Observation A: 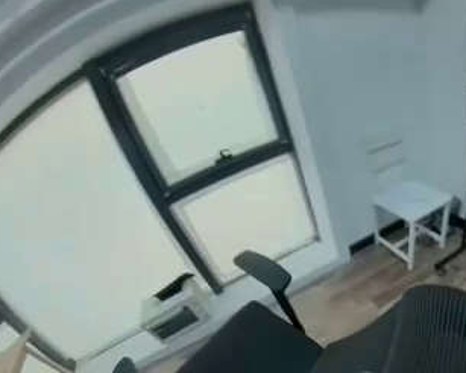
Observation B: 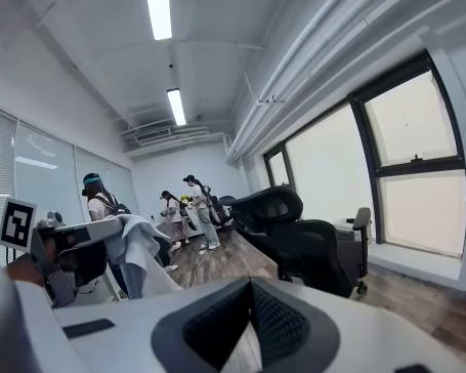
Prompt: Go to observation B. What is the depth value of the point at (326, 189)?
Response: around 6.8 feet

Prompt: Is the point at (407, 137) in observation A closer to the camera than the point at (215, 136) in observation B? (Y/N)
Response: Y

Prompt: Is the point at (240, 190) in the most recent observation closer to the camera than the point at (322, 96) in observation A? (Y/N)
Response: N

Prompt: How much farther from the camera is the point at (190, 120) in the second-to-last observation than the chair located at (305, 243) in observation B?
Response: 3.2 feet

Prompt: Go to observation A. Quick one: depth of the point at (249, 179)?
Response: around 5.2 feet

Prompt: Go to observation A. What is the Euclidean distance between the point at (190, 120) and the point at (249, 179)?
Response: around 1.7 feet

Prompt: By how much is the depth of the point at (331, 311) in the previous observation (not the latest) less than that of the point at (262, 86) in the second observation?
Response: 3.9 feet

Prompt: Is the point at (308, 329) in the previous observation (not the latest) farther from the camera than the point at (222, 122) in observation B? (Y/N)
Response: N

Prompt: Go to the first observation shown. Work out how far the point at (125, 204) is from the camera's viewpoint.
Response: around 4.9 feet

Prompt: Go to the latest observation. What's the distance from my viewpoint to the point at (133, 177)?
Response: around 13.4 feet

